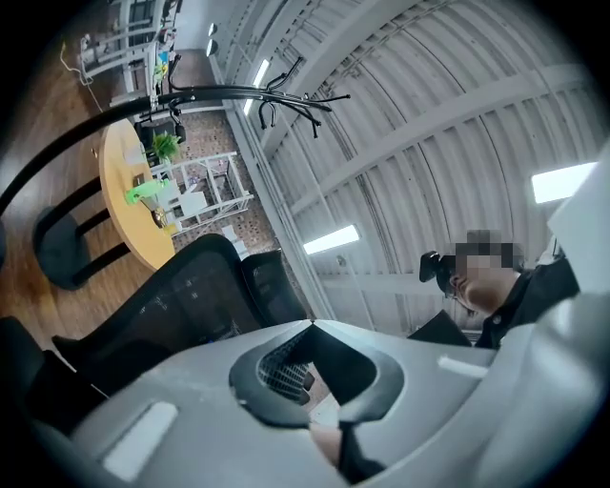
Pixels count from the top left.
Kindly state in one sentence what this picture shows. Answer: The picture shows a sideways fisheye view of a workspace with furniture, a person in dark clothing and a grey device close to the camera.
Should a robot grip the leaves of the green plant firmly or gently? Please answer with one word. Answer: Gently
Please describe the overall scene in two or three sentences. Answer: The photo is a tilted, wide-angle view of an indoor workspace with a wood floor, a brick wall and a pale ribbed ceiling fitted with bright lights. A round wooden table, a black mesh chair and a black coat stand are on the left, and a person in dark clothing is at the right. A grey surface with a dark-rimmed opening fills much of the foreground.
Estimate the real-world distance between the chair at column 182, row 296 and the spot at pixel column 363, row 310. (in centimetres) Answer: around 294 centimeters
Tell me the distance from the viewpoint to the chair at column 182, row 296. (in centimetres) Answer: around 25 centimeters
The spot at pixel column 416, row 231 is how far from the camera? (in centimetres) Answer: around 153 centimeters
